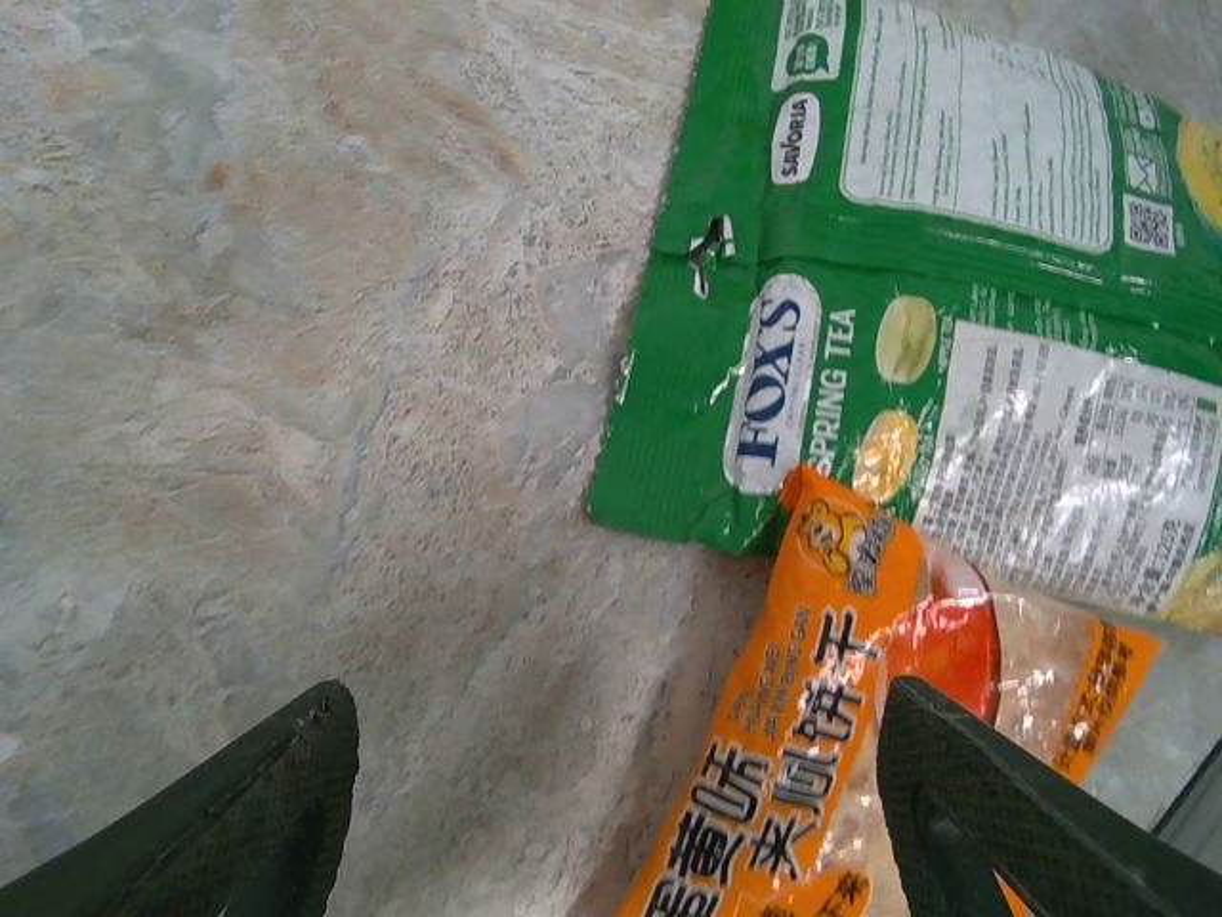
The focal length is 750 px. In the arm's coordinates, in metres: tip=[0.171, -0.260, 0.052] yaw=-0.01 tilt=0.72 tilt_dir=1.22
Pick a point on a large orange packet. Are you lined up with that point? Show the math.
Large orange packet: at (774, 831)
Where the gripper would land if lowered straight down: (549, 684)
Gap right in the picture: about 0.035 m
Gap up in the picture: about -0.024 m
Picture right, in the arm's axes = (cos(yaw), sin(yaw)) = (cos(-0.01), sin(-0.01)) = (1.000, -0.010)
Picture up, in the arm's axes = (-sin(yaw), cos(yaw)) = (0.010, 1.000)
Move = gap right * picture right + gap up * picture up = 0.035 * (1.000, -0.010) + (-0.024) * (0.010, 1.000) = (0.035, -0.024) m
Goal = tip + move = (0.171, -0.260) + (0.035, -0.024) = (0.206, -0.284) m
Length of the move = sqrt(0.035^2 + (-0.024)^2) = 0.042 m
Lined up (within 0.02 m)? 0.042 >= 0.02, so no
